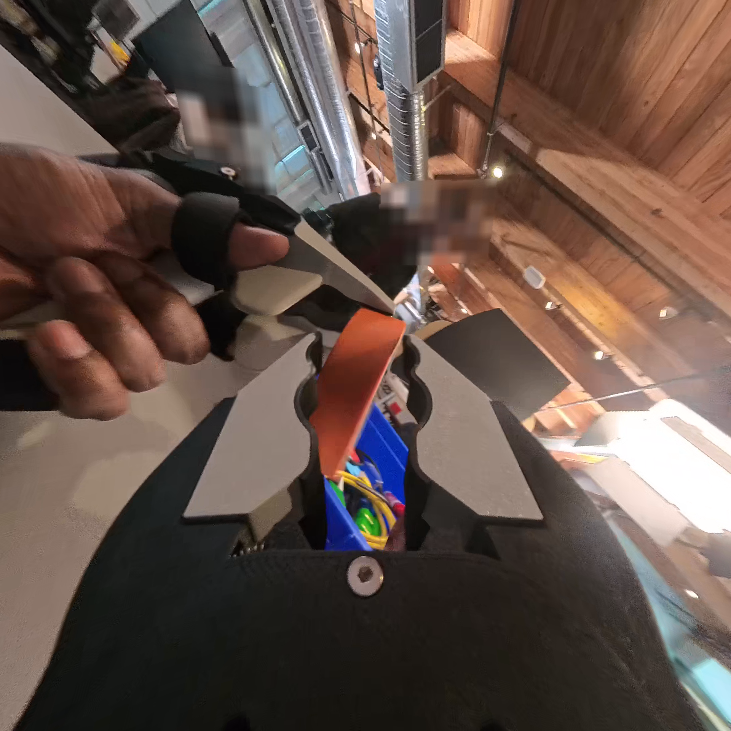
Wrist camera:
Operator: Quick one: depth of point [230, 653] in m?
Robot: 0.04m.
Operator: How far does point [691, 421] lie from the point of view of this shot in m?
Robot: 0.46m.
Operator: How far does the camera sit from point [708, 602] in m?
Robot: 4.24m.
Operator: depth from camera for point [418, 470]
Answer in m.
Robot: 0.07m.
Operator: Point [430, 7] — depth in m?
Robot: 2.09m.
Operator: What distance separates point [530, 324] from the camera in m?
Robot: 4.55m.
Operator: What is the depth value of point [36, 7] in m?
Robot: 2.44m.
